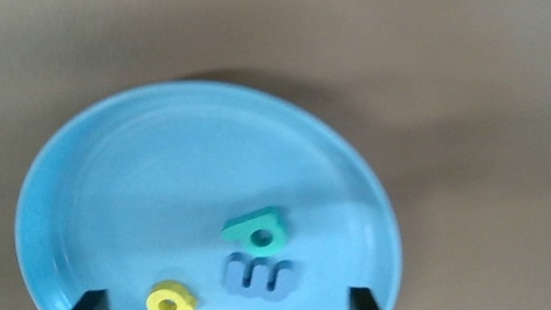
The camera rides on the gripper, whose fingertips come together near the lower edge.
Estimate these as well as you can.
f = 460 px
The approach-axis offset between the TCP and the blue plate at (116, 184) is 7.6 centimeters.
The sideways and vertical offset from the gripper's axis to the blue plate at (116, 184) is 6.5 centimeters to the left and 2.7 centimeters up.
